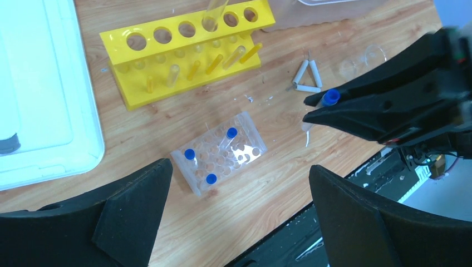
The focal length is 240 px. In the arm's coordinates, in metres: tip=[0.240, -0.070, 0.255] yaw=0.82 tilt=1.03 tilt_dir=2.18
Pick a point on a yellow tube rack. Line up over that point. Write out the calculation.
Yellow tube rack: at (144, 70)
Where the gripper would land: (190, 164)
Offset right in the image ~ -0.072 m
Offset up in the image ~ 0.135 m
Image right, in the arm's axes = (cos(yaw), sin(yaw)) = (cos(0.82), sin(0.82)) = (0.682, 0.731)
Image up, in the arm's axes = (-sin(yaw), cos(yaw)) = (-0.731, 0.682)
Move = offset right * image right + offset up * image up = -0.072 * (0.682, 0.731) + 0.135 * (-0.731, 0.682) = (-0.148, 0.039) m
Target = tip + move = (0.240, -0.070) + (-0.148, 0.039) = (0.092, -0.031) m
Distance to move = sqrt((-0.148)**2 + 0.039**2) = 0.153 m
Lined up before moving (within 0.02 m)? 0.153 >= 0.02, so no
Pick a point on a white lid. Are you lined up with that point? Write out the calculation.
White lid: at (48, 108)
Where the gripper would land: (190, 164)
Offset right in the image ~ -0.189 m
Offset up in the image ~ 0.070 m
Image right, in the arm's axes = (cos(yaw), sin(yaw)) = (cos(0.82), sin(0.82)) = (0.682, 0.731)
Image up, in the arm's axes = (-sin(yaw), cos(yaw)) = (-0.731, 0.682)
Move = offset right * image right + offset up * image up = -0.189 * (0.682, 0.731) + 0.070 * (-0.731, 0.682) = (-0.180, -0.090) m
Target = tip + move = (0.240, -0.070) + (-0.180, -0.090) = (0.060, -0.160) m
Distance to move = sqrt((-0.180)**2 + (-0.090)**2) = 0.201 m
Lined up (within 0.02 m)? 0.201 >= 0.02, so no
